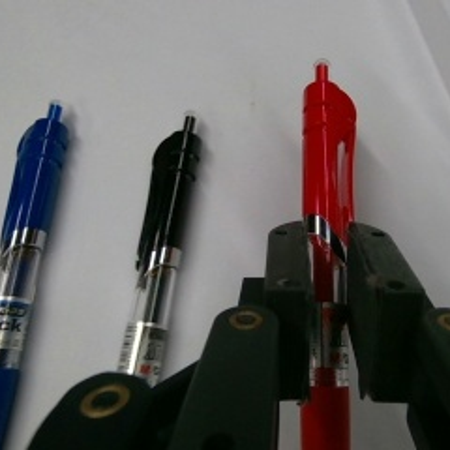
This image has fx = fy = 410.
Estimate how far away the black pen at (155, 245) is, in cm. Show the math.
Physical size ≈ 1.3 cm
Endpoints: (140, 243), (180, 250)
Apparent size = √((180 − 140)² + (250 − 243)²) = 41 px
Distance = focal length × physical size / apparent size = 410 × 1.3 / 41 = 13.0 cm
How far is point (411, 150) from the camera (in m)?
0.149
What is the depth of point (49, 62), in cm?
17.2
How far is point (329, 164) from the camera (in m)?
0.101
